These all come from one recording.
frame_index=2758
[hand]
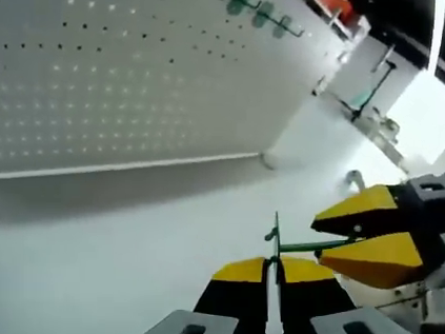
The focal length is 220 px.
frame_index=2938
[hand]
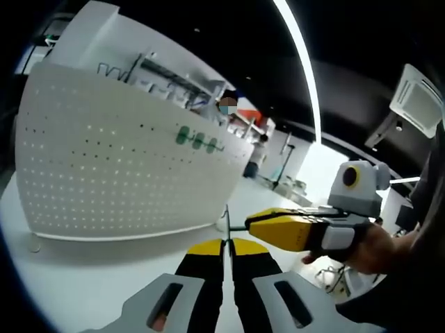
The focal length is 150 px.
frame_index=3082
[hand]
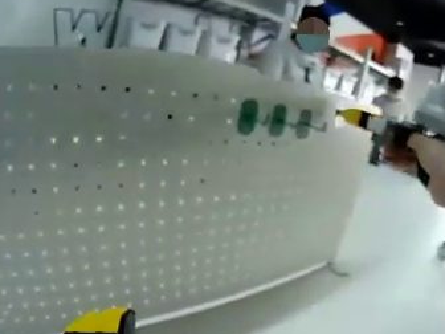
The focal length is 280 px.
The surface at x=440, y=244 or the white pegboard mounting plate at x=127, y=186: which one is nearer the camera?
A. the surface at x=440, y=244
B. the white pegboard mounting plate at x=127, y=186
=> B.
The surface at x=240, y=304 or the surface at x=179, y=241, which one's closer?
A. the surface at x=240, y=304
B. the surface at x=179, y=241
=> B.
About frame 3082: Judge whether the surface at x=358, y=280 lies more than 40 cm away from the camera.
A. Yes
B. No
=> A.
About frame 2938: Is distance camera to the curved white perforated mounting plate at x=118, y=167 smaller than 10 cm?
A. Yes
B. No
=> B.
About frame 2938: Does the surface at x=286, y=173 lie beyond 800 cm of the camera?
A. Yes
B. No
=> B.
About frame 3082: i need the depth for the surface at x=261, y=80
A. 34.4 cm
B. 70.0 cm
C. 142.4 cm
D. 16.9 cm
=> A.
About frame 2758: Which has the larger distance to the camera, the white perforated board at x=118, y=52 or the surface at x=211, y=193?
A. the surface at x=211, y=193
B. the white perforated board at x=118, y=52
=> A.
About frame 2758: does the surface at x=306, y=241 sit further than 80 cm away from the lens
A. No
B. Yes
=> A.
